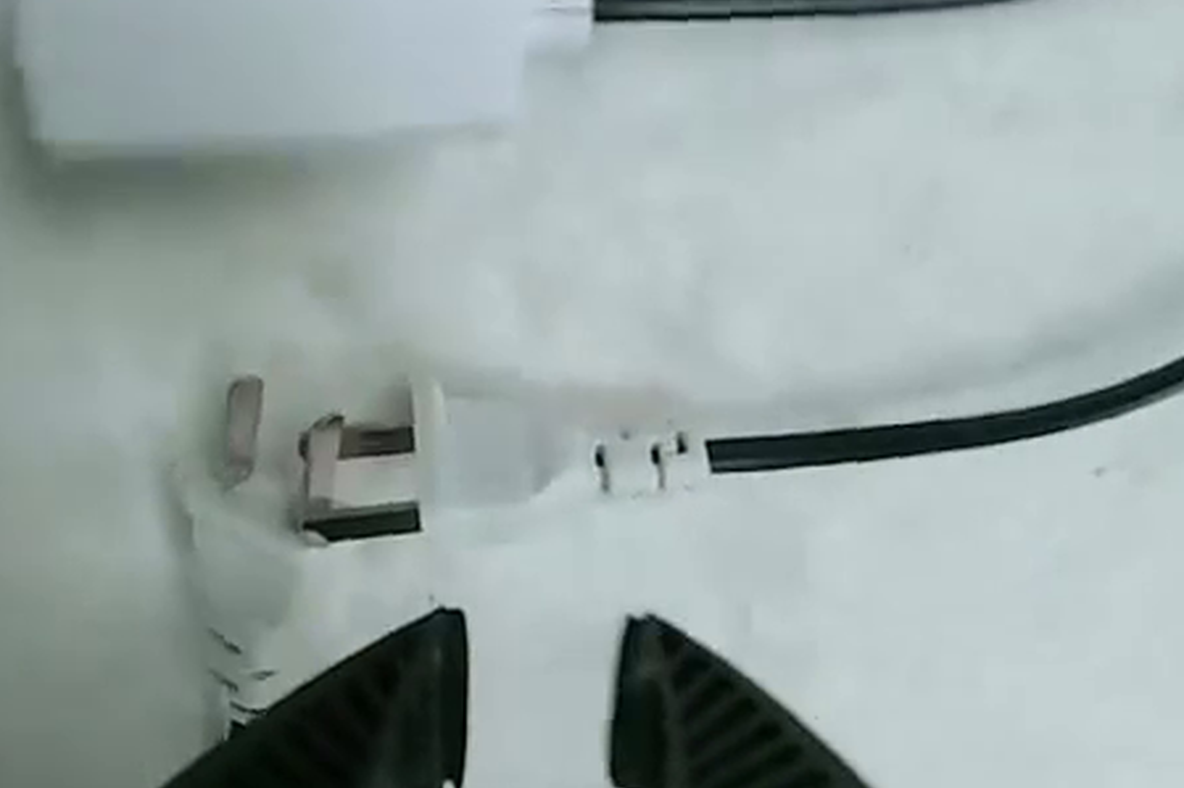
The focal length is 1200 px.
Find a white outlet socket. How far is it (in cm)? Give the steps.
Pixel: (286, 35)
Endpoints: (14, 38), (586, 38)
Apparent span = 586 - 14 = 572 px
True span ~ 6.2 cm
Distance from the camera = focal length * true span / apparent span = 1200 * 6.2 / 572 = 13.0 cm
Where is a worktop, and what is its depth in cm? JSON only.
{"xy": [1153, 670], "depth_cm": 18.5}
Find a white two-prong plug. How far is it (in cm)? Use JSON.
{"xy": [444, 465], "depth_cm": 17.1}
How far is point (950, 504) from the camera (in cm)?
17.2
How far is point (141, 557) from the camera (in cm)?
18.0
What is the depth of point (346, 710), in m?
0.12
